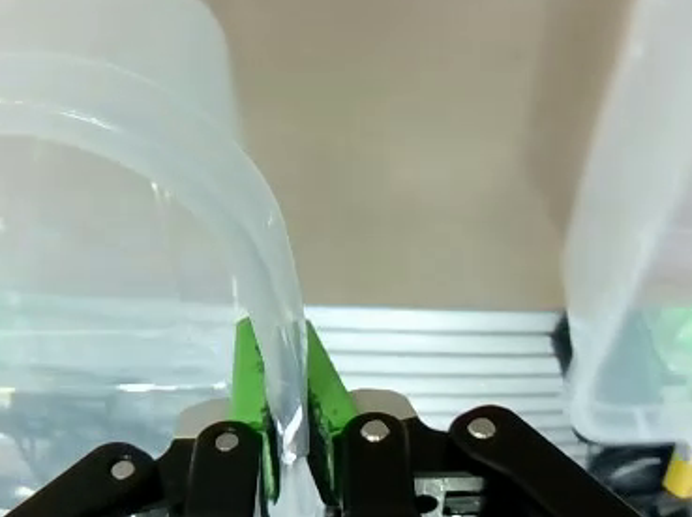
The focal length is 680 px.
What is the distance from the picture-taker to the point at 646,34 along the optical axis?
25.9 cm

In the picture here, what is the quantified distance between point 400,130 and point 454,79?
1.29 inches

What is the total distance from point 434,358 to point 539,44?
0.198 m

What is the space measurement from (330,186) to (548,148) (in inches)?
3.98

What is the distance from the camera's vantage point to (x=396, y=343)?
385mm

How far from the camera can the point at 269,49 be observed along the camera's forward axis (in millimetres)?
262

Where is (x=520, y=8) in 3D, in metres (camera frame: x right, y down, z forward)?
(0.071, -0.098, 0.253)

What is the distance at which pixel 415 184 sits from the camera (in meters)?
0.310

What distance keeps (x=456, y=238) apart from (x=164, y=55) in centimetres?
16.4

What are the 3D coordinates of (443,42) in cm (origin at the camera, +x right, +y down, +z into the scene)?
(4.0, -8.6, 26.2)

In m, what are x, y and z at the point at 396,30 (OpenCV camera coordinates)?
(0.021, -0.089, 0.259)

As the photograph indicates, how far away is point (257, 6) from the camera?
0.819ft

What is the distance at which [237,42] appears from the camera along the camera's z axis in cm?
25.9

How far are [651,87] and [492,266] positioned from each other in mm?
123

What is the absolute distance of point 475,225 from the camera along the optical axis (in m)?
0.328

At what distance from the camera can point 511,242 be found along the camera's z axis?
1.102 ft

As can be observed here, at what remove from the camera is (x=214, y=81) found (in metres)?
0.269
